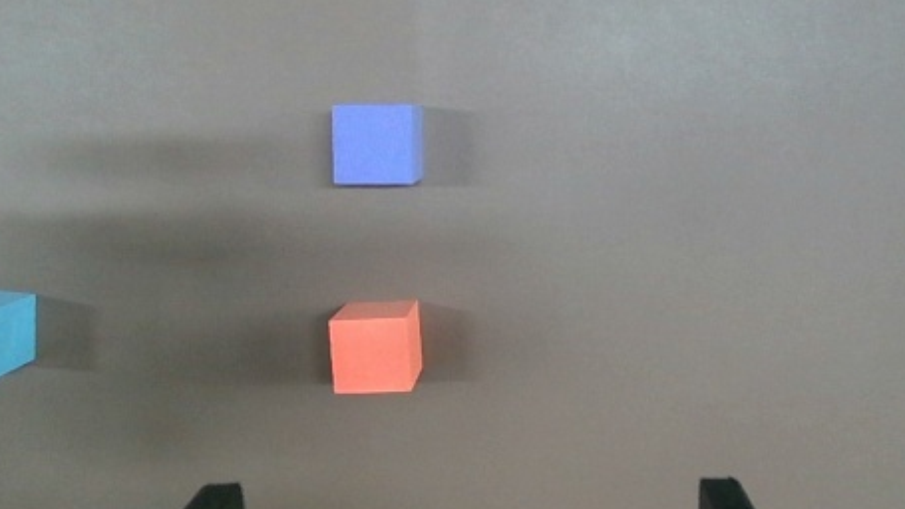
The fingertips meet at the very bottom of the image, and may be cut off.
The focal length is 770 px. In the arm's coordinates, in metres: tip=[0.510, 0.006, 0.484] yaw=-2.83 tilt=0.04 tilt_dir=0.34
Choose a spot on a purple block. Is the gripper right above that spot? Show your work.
Purple block: pixel (378, 146)
Spot straight below the gripper: (530, 217)
Error right in the picture ≈ -0.112 m
Error up in the picture ≈ 0.062 m
Picture right, in the arm's axes = (cos(yaw), sin(yaw)) = (cos(-2.83), sin(-2.83)) = (-0.952, -0.307)
Picture up, in the arm's axes = (-sin(yaw), cos(yaw)) = (0.307, -0.952)
Move = error right × picture right + error up × picture up = -0.112 × (-0.952, -0.307) + 0.062 × (0.307, -0.952) = (0.126, -0.025) m
New position = tip + move = (0.510, 0.006) + (0.126, -0.025) = (0.636, -0.019) m
Length of the move = √(0.126² + (-0.025)²) = 0.128 m
Lined up (within 0.02 m)? 0.128 ≥ 0.02, so no
